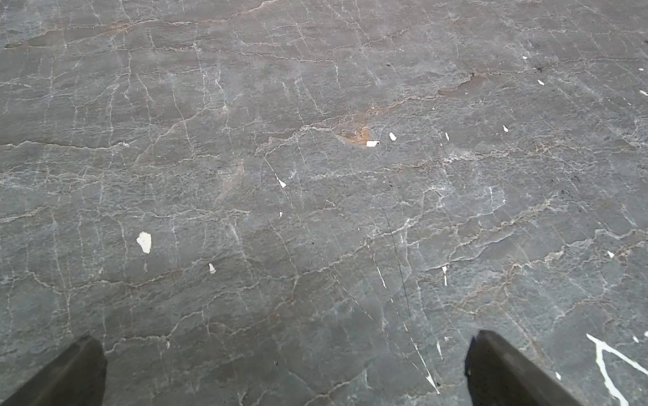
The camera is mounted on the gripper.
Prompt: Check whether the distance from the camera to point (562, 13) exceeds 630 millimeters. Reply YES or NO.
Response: NO.

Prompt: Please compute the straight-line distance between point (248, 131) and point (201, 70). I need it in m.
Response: 0.056 meters.

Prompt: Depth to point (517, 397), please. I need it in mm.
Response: 87 millimeters.

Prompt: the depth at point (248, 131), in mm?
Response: 208 millimeters.

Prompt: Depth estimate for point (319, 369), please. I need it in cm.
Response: 15.8 centimeters.

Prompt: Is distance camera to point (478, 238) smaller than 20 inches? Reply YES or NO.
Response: YES.

